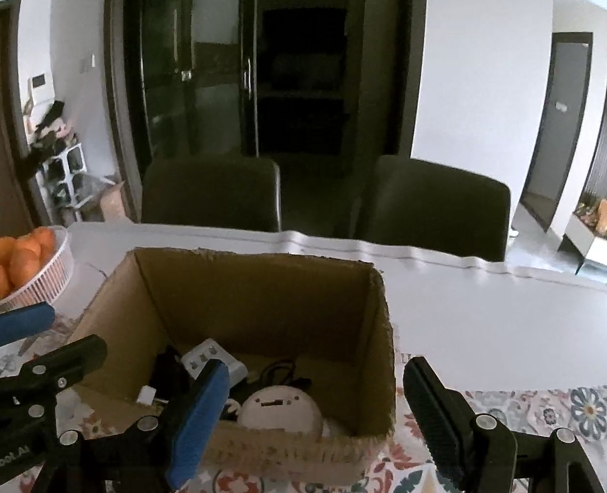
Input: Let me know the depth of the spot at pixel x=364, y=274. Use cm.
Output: ~24.1 cm
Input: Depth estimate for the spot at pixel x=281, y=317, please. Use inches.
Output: ~11.0 in
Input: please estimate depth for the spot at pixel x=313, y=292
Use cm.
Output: ~25.9 cm
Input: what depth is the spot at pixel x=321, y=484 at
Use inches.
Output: ~8.2 in
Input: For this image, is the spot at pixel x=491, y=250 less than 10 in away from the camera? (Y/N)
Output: N
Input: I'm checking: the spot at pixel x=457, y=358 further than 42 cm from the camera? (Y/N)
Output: N
